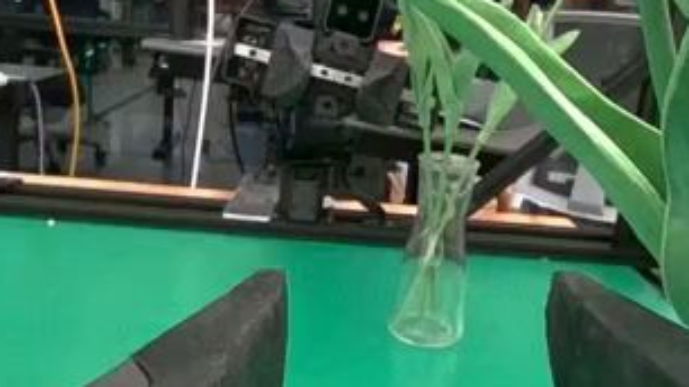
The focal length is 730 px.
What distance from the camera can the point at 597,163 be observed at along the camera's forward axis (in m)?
0.124

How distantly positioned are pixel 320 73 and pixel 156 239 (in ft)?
0.868

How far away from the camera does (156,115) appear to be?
12.140 ft

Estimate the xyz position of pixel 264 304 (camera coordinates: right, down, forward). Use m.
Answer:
(-0.010, 0.013, 0.089)

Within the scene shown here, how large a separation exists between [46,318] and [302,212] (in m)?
0.300

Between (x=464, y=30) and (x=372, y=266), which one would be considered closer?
(x=464, y=30)

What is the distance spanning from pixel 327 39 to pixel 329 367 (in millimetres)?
283

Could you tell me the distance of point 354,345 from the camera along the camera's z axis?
56.4 centimetres

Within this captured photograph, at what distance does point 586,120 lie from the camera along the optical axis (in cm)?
12.5

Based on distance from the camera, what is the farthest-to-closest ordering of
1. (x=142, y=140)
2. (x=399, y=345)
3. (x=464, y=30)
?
1. (x=142, y=140)
2. (x=399, y=345)
3. (x=464, y=30)

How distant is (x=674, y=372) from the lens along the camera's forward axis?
7.3 centimetres

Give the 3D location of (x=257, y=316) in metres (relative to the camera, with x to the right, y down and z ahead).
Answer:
(-0.010, 0.014, 0.085)

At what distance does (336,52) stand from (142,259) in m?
0.267

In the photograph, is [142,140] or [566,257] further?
[142,140]

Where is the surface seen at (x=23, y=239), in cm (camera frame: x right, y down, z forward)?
(-31.1, 4.5, 71.3)

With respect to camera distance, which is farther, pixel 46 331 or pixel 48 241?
pixel 48 241

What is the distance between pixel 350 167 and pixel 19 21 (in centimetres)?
312.8

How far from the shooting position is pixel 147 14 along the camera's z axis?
3.598m

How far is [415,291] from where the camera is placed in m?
0.573

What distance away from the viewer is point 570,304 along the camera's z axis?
0.318ft

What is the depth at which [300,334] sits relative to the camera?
1.893ft

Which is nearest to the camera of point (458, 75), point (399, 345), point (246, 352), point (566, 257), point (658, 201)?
point (246, 352)

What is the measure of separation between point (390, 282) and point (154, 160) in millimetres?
3198
